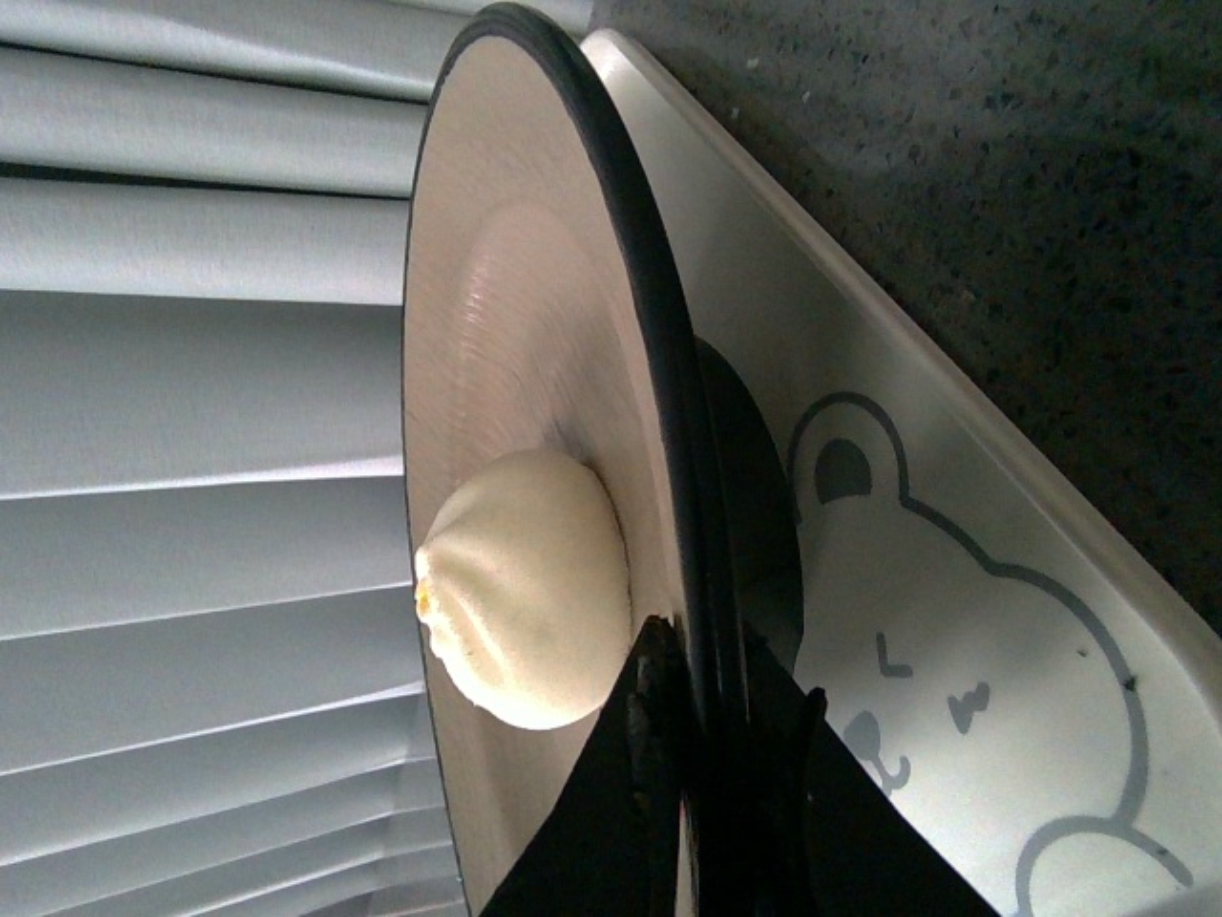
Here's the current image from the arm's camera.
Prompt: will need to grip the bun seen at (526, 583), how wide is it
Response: 45 millimeters

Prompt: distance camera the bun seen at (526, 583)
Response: 147 millimeters

